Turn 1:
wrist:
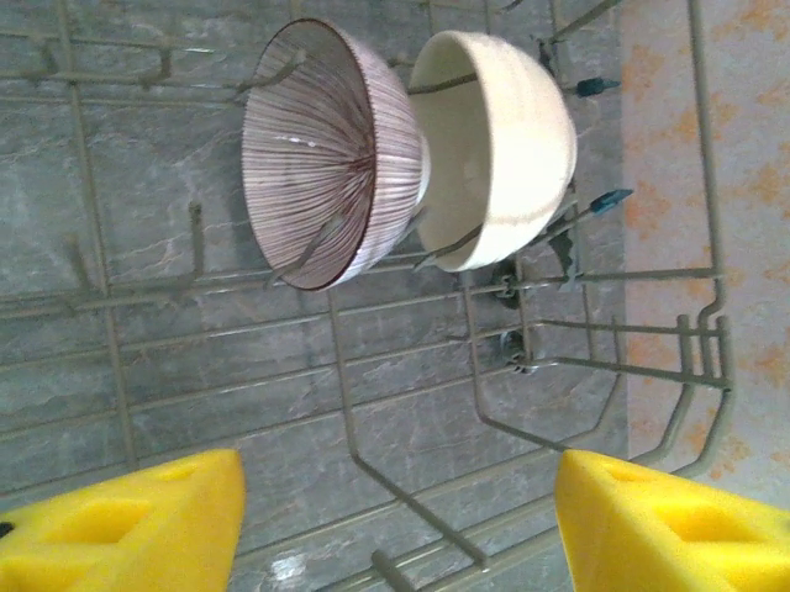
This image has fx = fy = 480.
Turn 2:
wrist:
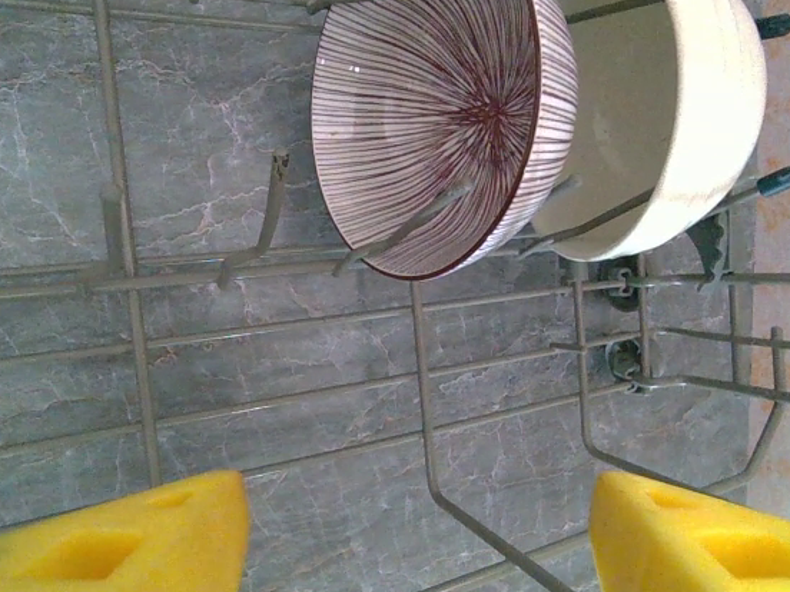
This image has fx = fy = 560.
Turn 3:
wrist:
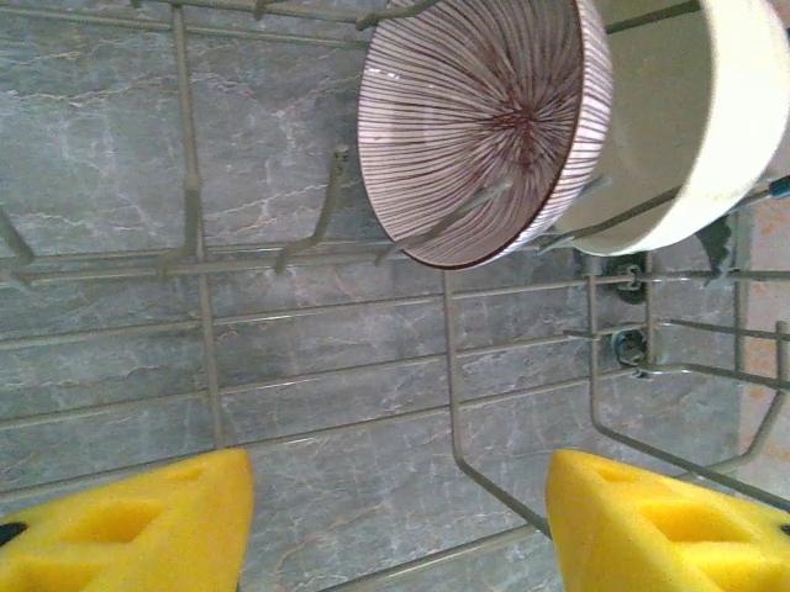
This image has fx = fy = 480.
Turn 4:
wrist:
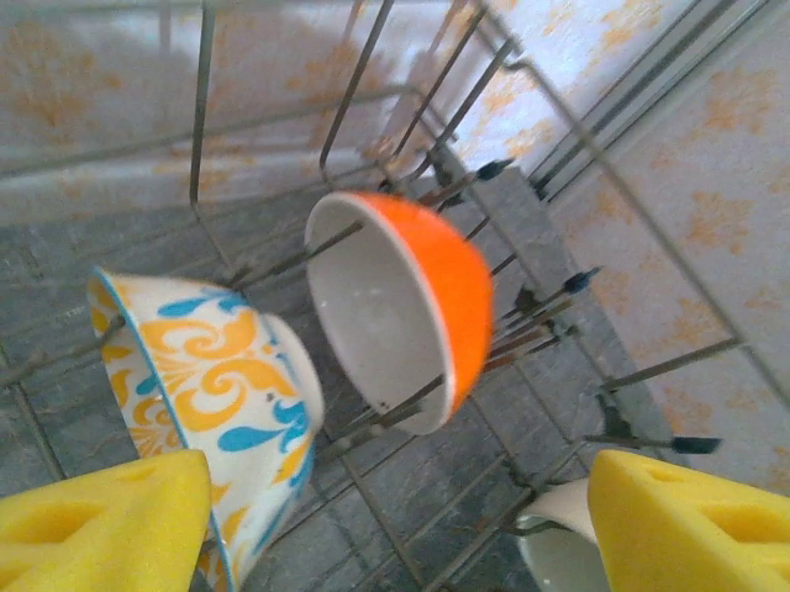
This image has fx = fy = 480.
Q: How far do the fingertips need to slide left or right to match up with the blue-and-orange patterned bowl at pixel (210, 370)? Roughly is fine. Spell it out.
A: two inches to the left
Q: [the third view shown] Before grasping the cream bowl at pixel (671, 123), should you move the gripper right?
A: yes
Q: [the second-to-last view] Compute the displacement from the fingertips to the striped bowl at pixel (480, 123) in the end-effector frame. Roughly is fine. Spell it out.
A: one inch to the right, then two inches up, then six inches forward
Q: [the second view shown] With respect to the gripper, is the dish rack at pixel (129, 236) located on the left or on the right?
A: left
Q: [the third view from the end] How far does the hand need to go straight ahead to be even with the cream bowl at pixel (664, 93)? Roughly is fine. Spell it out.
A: six inches
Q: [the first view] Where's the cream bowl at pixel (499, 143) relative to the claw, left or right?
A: right
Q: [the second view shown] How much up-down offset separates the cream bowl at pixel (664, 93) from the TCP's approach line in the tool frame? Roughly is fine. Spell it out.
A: two inches up
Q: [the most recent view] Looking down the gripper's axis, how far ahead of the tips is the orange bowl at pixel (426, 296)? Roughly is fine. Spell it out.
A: three inches
